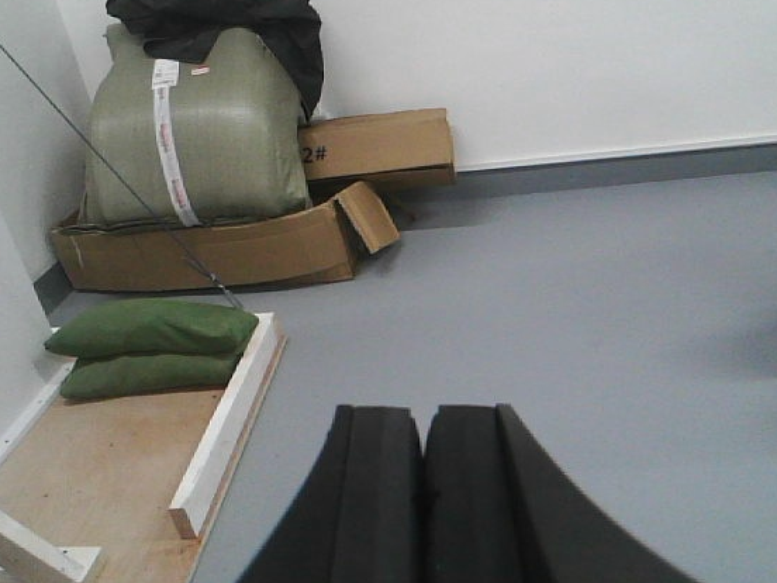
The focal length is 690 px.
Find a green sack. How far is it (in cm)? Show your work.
Position in the image: (131, 326)
Edges: (57, 330), (256, 324)
Apparent size = √((256 - 57)² + (330 - 324)²) = 199 px
Actual size ≈ 46.2 cm
Distance = focal length · actual size / apparent size = 690 · 46.2 / 199 = 160.2 cm
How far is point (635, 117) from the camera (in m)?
2.363
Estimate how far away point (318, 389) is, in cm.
164.4
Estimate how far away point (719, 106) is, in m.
2.328
